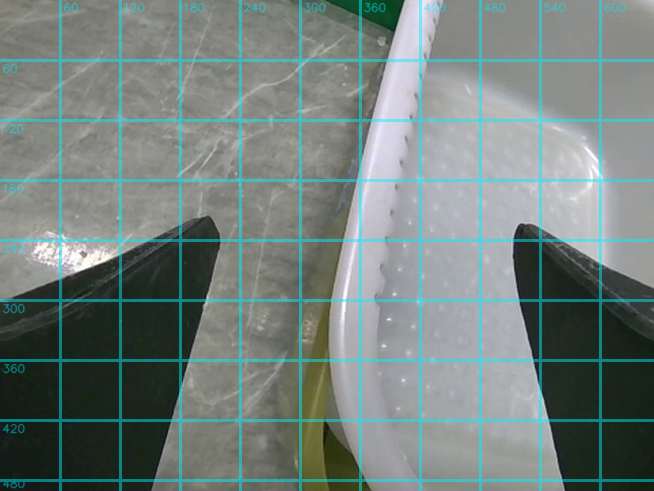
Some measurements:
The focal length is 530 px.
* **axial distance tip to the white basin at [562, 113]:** 24.8 cm
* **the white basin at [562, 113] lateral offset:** right 15.6 cm
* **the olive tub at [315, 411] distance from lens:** 19.3 cm
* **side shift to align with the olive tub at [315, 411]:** left 1.9 cm
